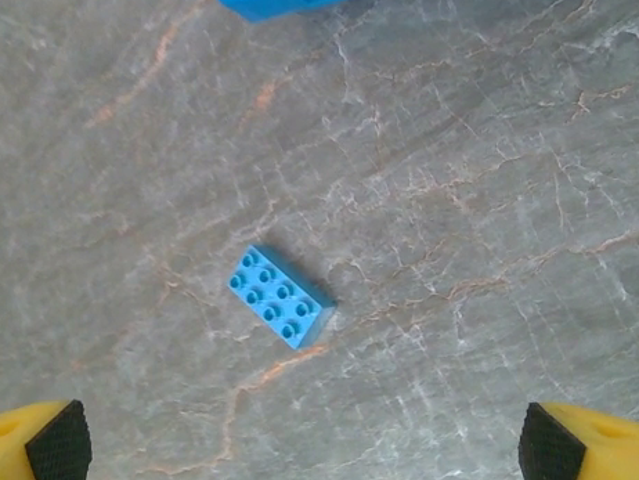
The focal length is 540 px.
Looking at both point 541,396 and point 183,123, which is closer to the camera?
point 541,396

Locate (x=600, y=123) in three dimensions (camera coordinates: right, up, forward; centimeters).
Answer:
(13.4, 5.6, 26.0)

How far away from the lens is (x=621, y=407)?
250 mm

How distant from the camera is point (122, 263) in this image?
0.42m

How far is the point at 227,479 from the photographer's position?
0.36 meters

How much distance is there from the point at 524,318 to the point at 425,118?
0.392 feet

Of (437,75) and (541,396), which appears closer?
(541,396)

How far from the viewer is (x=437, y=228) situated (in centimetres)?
29.6

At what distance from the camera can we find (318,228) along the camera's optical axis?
0.33 metres

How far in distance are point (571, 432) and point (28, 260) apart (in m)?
0.51

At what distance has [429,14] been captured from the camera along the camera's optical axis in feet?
1.00

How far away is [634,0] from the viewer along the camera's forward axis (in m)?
0.26

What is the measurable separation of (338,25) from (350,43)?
0.053 ft

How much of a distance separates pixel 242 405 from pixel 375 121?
0.20m

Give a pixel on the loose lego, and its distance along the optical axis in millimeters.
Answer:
(281, 296), 320 millimeters

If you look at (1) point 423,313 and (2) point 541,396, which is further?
(1) point 423,313

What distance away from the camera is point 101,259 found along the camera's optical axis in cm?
43.3

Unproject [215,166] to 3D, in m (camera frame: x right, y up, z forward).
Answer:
(-0.074, 0.052, 0.378)
